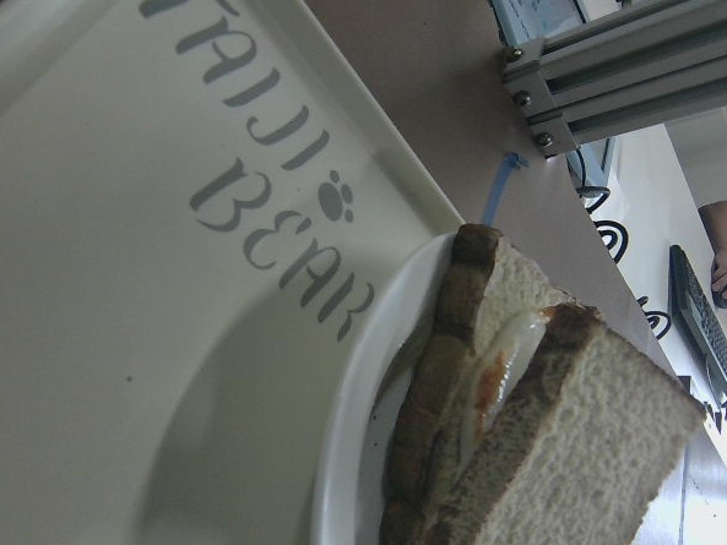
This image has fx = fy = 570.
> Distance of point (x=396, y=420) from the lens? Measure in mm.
182 millimeters.
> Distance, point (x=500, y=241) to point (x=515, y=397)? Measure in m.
0.050 meters.
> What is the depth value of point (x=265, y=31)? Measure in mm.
200 millimeters.
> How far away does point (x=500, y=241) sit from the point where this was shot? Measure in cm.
18.7 centimeters.
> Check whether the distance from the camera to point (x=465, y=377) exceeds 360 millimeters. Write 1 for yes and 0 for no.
0
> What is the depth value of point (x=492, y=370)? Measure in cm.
17.7 centimeters.
